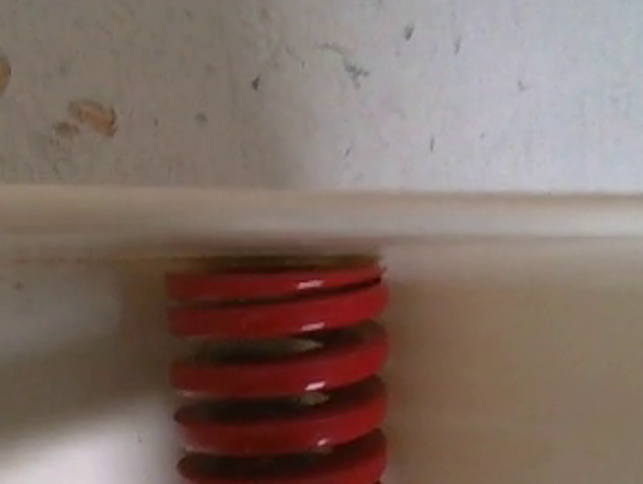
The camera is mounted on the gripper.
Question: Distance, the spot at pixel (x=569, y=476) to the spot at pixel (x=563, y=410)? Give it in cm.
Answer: 0.7 centimeters.

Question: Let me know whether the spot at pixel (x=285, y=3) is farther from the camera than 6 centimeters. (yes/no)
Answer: Yes.

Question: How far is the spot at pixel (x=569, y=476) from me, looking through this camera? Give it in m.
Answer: 0.093 meters.

